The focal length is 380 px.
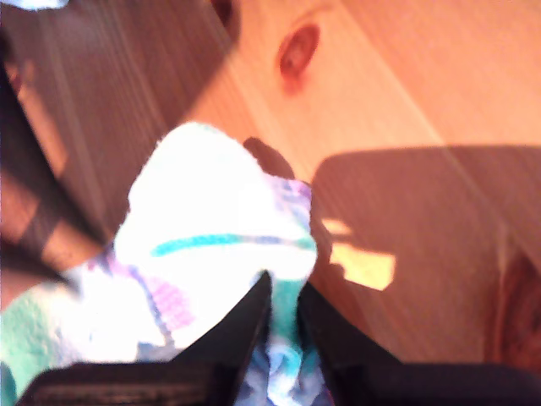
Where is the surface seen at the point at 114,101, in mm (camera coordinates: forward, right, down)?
(201, -84, -53)

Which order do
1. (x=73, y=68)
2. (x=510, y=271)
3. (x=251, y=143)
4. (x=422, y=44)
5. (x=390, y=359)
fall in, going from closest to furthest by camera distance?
(x=390, y=359) < (x=510, y=271) < (x=422, y=44) < (x=251, y=143) < (x=73, y=68)

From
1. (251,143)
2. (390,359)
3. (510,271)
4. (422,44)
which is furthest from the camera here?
(251,143)

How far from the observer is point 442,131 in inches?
5.23

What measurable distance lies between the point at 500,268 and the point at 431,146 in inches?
1.76

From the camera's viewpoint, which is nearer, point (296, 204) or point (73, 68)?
point (296, 204)

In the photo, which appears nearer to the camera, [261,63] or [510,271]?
[510,271]

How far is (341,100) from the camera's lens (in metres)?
0.150

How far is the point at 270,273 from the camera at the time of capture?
0.120m

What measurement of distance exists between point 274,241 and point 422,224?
51 mm

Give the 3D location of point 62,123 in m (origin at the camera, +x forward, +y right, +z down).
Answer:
(0.214, -0.117, -0.044)

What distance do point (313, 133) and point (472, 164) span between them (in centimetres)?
5.8

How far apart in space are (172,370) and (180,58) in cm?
16.5

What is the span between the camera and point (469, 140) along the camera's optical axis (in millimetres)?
129

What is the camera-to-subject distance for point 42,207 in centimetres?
20.7

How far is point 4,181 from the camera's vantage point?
0.223 m

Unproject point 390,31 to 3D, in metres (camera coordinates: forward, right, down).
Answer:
(0.148, 0.044, -0.065)

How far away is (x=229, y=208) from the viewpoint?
0.400 feet

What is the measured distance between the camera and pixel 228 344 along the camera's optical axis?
0.085 m

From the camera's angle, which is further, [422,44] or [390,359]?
[422,44]

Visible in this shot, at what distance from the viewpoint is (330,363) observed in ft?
0.253

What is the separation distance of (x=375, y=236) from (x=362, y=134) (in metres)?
0.038

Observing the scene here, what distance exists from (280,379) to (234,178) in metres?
0.061
